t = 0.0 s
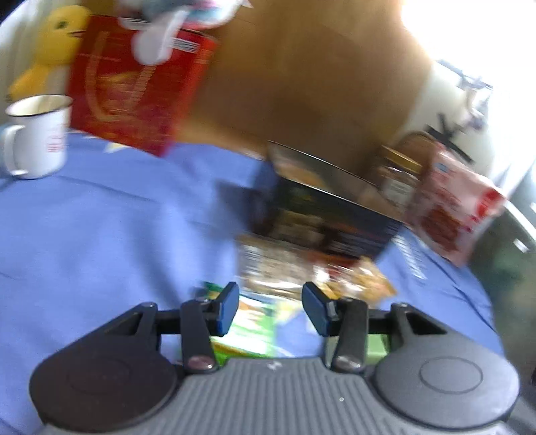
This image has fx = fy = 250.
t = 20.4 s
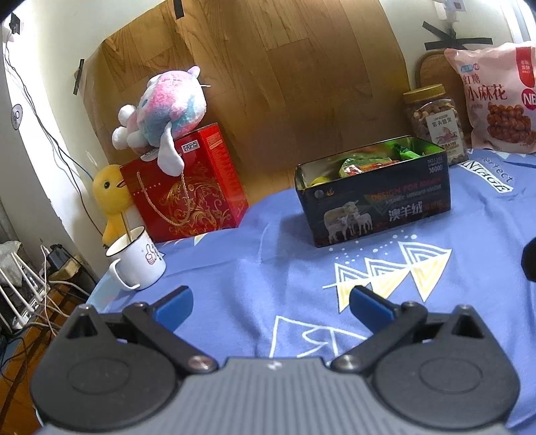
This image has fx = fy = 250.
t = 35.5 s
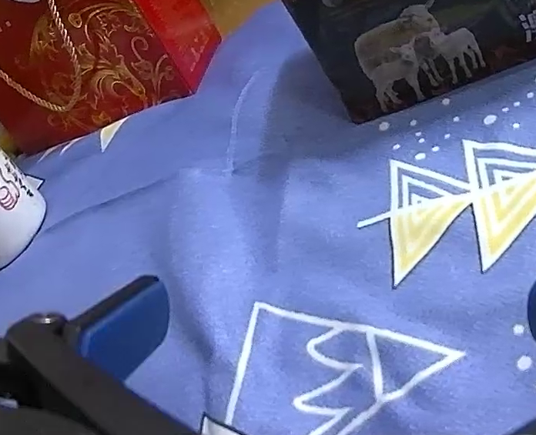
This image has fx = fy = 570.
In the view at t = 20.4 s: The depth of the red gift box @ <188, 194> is 0.433 m.
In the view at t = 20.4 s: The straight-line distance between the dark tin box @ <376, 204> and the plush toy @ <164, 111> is 0.339 m.
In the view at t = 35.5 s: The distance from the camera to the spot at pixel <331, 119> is 0.301 m.
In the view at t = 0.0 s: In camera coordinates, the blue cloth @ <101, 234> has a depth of 0.174 m.
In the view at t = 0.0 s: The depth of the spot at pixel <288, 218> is 0.260 m.
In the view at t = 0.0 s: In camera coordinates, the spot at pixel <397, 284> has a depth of 0.321 m.
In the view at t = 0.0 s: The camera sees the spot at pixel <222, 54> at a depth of 0.333 m.
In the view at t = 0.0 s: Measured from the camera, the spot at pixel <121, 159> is 0.257 m away.
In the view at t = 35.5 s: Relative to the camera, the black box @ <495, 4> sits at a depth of 0.234 m.
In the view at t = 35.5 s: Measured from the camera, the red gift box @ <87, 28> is 0.416 m away.
